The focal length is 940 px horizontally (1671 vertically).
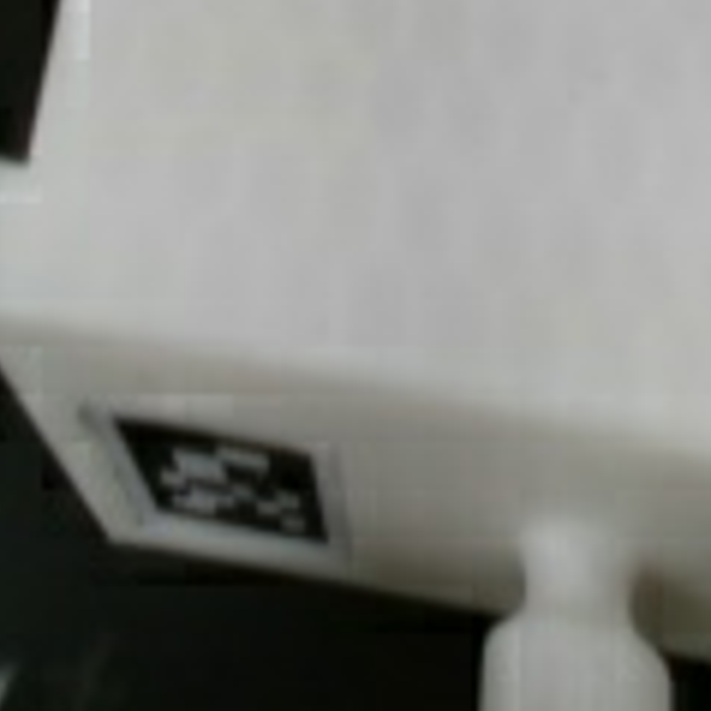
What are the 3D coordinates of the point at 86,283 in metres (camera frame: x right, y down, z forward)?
(-0.023, -0.004, 0.084)

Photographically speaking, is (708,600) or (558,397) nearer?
(558,397)

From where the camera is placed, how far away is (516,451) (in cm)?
8.3

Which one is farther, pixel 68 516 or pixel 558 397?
pixel 68 516

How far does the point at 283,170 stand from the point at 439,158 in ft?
0.045

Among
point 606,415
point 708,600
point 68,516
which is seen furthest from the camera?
point 68,516

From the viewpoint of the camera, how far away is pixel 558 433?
79mm

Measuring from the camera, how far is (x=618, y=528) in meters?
0.091

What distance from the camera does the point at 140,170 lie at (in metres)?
0.086

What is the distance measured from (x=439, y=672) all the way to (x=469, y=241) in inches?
1.74

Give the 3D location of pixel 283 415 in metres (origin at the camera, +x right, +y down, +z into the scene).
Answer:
(-0.006, 0.003, 0.087)

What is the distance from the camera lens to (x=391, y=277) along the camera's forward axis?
0.082 m

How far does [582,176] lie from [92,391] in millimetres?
47

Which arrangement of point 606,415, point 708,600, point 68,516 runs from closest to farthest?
point 606,415
point 708,600
point 68,516

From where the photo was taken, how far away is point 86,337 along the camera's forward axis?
0.276ft

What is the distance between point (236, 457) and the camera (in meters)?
0.097

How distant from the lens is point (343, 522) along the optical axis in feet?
0.344

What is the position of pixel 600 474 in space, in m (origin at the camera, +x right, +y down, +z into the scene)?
(0.022, 0.006, 0.083)

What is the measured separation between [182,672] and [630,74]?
2.68 inches

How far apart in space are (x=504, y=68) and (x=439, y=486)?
0.078 feet

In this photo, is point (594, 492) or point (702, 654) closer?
point (594, 492)

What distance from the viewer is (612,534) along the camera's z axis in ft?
0.300

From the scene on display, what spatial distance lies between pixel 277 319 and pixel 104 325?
1.4 cm
